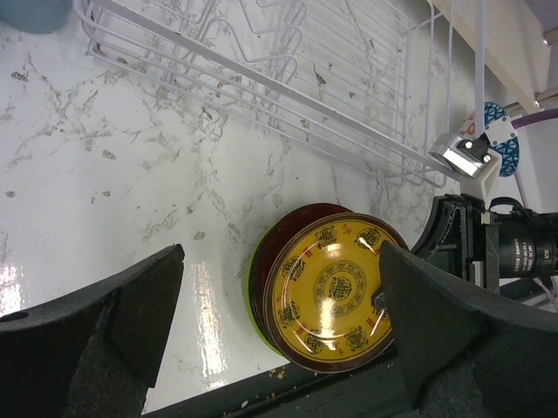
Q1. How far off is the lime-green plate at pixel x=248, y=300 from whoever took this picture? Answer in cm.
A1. 31.6 cm or so.

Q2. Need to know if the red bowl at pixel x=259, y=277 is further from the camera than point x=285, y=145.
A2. No.

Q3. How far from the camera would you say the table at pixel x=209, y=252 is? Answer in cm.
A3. 32.1 cm from the camera.

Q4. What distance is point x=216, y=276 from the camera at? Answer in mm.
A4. I'd estimate 321 mm.

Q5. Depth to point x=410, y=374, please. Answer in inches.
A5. Estimated at 4.5 in.

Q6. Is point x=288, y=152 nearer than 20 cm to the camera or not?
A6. No.

